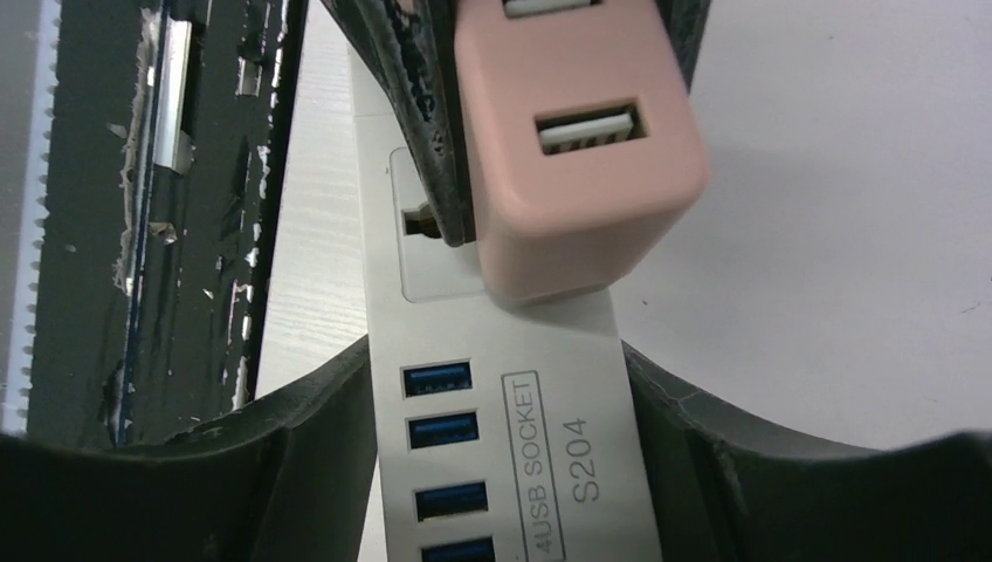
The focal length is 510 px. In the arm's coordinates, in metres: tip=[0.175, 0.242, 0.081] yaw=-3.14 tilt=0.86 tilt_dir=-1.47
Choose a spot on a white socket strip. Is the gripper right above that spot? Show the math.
White socket strip: pixel (503, 350)
Where the gripper would land: (488, 339)
Offset right in the image ≈ 0.009 m
Offset up in the image ≈ 0.005 m, after correcting for the viewing angle (in raw pixels, the point is below the landing spot)
Image right, in the arm's axes = (cos(yaw), sin(yaw)) = (cos(-3.14), sin(-3.14)) = (-1.000, -0.002)
Image up, in the arm's axes = (-sin(yaw), cos(yaw)) = (0.002, -1.000)
Move = offset right × image right + offset up × image up = 0.009 × (-1.000, -0.002) + 0.005 × (0.002, -1.000) = (-0.009, -0.005) m
New position = tip + move = (0.175, 0.242) + (-0.009, -0.005) = (0.166, 0.237) m
Length of the move = √((-0.009)² + (-0.005)²) = 0.010 m
Lined up (within 0.02 m)? 0.010 < 0.02, so yes
